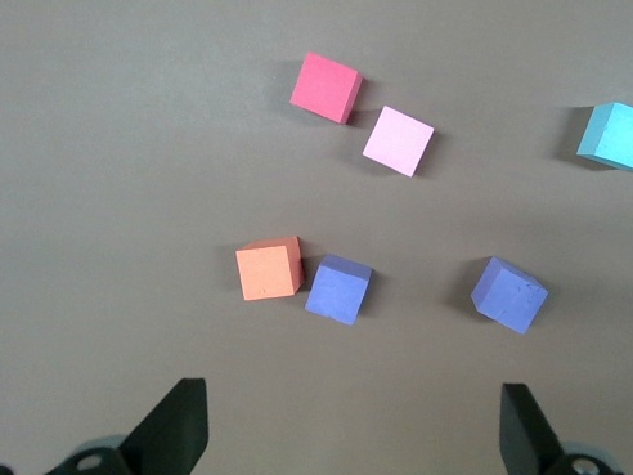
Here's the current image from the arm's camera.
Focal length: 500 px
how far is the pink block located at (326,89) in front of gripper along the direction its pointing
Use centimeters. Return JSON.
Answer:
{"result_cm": 39.5}
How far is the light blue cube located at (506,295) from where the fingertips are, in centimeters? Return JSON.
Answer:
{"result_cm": 43.5}
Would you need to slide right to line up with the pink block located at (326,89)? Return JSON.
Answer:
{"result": false}
